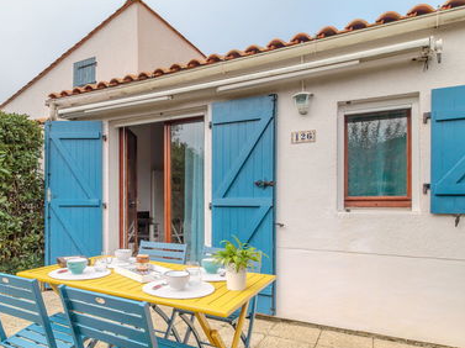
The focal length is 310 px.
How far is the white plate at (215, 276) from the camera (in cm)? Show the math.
Edge pixels: (201, 275), (225, 275)
Real size: about 15.8 cm
Size in the image = 225 - 201 = 24 px
Distance = focal length * real size / size in the image = 310 * 15.8 / 24 = 204.1 cm
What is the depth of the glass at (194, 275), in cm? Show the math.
Edge pixels: (193, 265), (193, 284)
Real size: about 12.8 cm
Size in the image = 284 - 265 = 19 px
Distance = focal length * real size / size in the image = 310 * 12.8 / 19 = 208.8 cm
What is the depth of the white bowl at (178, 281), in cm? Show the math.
Edge pixels: (164, 276), (189, 276)
Real size: about 15.0 cm
Size in the image = 189 - 164 = 25 px
Distance = focal length * real size / size in the image = 310 * 15.0 / 25 = 186.0 cm
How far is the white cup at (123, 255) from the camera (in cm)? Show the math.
Edge pixels: (114, 255), (132, 255)
Real size: about 14.9 cm
Size in the image = 132 - 114 = 18 px
Distance = focal length * real size / size in the image = 310 * 14.9 / 18 = 256.6 cm
